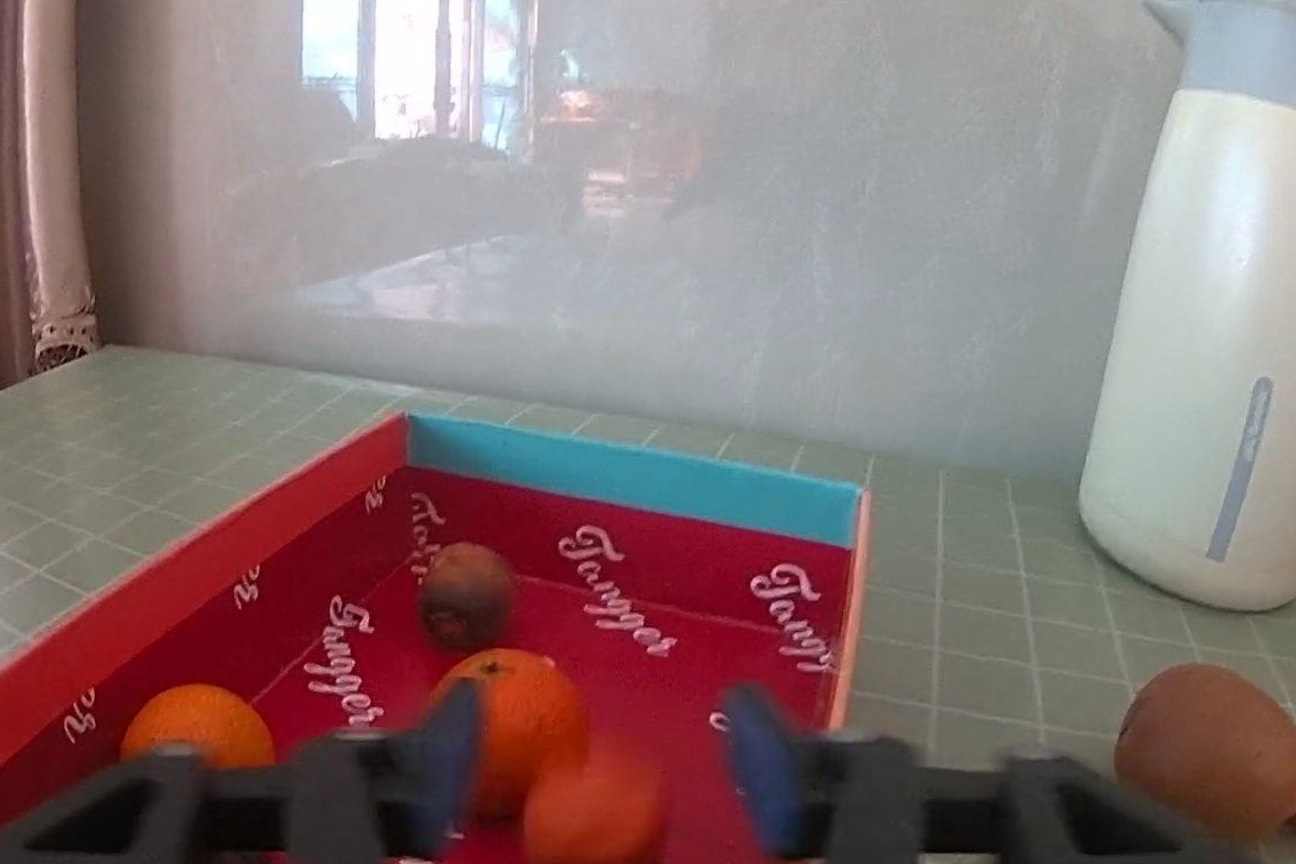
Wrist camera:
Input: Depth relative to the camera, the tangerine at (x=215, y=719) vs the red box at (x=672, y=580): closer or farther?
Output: closer
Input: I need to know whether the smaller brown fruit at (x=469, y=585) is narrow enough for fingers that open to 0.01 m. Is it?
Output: no
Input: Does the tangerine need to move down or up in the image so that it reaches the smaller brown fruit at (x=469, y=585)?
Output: up
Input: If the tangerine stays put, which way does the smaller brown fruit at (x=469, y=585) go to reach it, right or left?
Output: left
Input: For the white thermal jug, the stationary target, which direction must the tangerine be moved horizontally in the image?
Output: right
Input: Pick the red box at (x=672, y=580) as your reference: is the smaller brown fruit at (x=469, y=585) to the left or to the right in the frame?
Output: left
